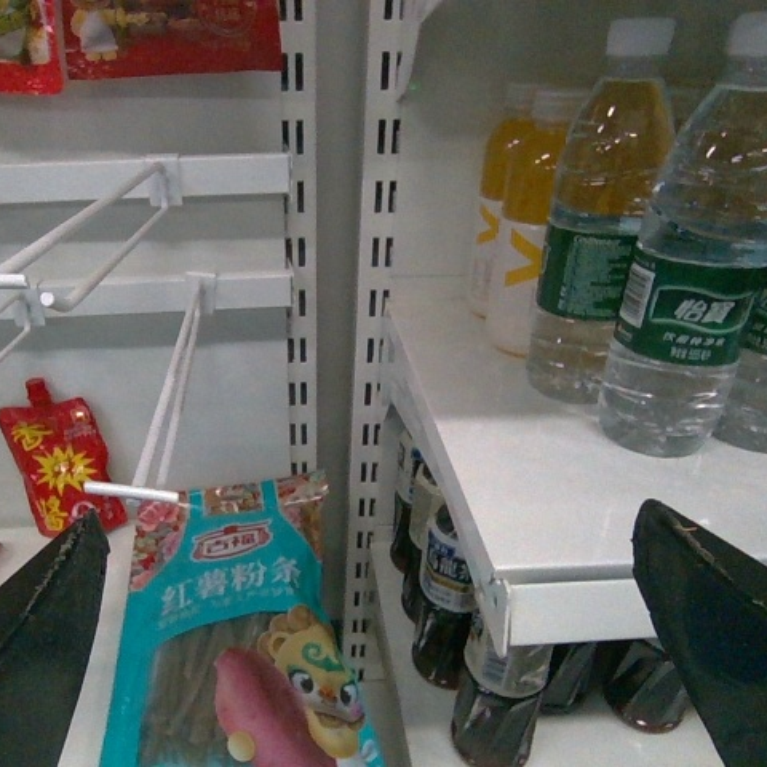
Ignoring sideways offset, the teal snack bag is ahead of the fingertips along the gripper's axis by 0.243 meters.
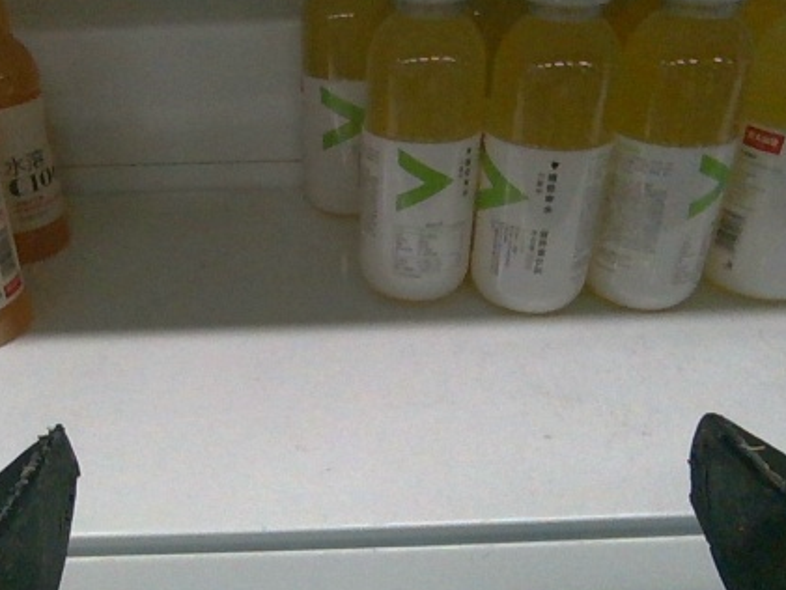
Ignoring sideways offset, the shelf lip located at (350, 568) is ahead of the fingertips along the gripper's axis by 0.133 meters.
